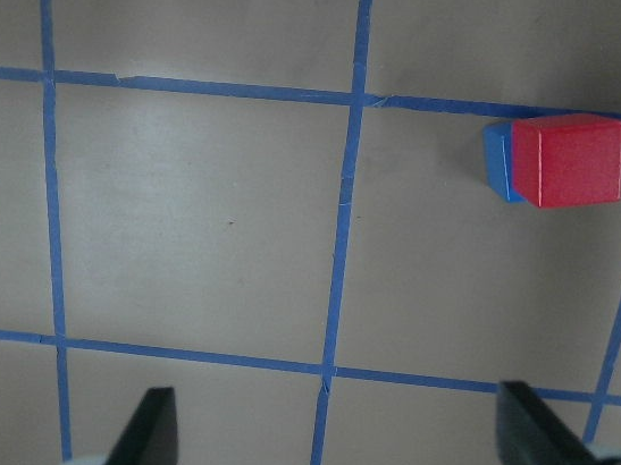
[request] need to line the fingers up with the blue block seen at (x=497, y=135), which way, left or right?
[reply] right
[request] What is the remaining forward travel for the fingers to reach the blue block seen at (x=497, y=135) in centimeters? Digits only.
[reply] 21.8
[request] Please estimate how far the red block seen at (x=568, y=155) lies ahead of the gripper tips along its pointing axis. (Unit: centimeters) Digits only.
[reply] 16.0
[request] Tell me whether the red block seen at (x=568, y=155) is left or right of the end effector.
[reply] right
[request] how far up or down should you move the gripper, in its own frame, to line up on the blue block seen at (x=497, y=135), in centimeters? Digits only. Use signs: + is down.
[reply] -8.4
